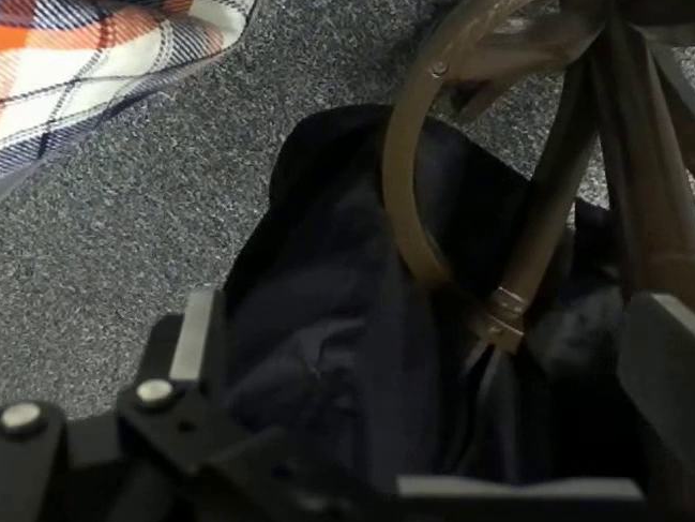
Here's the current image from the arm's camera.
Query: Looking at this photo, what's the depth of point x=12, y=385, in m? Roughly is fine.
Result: 1.64 metres.
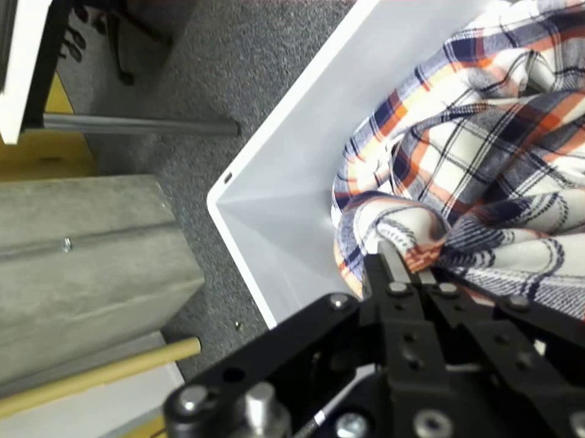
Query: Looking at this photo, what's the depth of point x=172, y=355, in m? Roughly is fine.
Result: 1.88 metres.
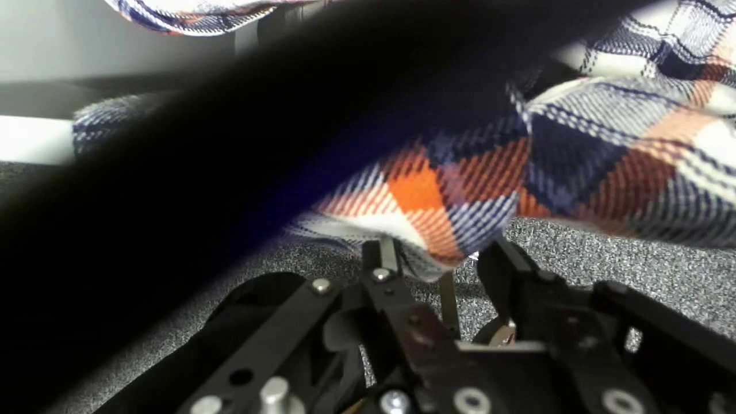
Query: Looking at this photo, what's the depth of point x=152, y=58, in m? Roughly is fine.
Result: 0.40 metres.
